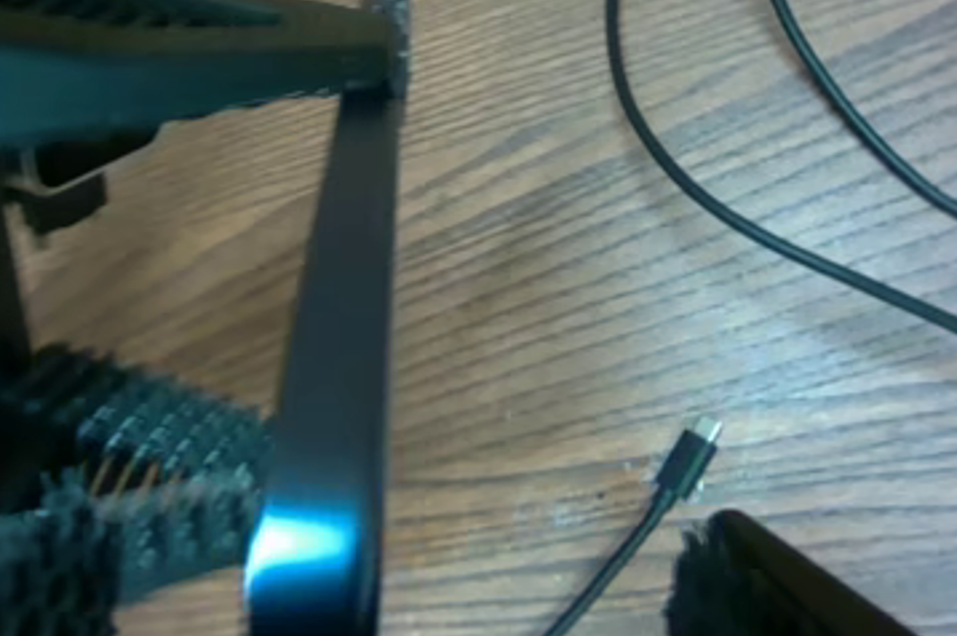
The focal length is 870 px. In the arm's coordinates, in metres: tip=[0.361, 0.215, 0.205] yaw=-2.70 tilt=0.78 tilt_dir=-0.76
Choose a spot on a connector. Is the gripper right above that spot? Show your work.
Connector: at (696, 447)
Going straight down, the gripper lands at: (632, 511)
Gap right in the image ≈ 0.022 m
Gap up in the image ≈ 0.021 m
Image right, in the arm's axes = (cos(yaw), sin(yaw)) = (cos(-2.70), sin(-2.70)) = (-0.904, -0.427)
Image up, in the arm's axes = (-sin(yaw), cos(yaw)) = (0.427, -0.904)
Move = gap right × image right + gap up × image up = 0.022 × (-0.904, -0.427) + 0.021 × (0.427, -0.904) = (-0.011, -0.028) m
Target = tip + move = (0.361, 0.215) + (-0.011, -0.028) = (0.350, 0.187) m
Length of the move = √((-0.011)² + (-0.028)²) = 0.030 m
Lined up (within 0.02 m)? 0.030 ≥ 0.02, so no
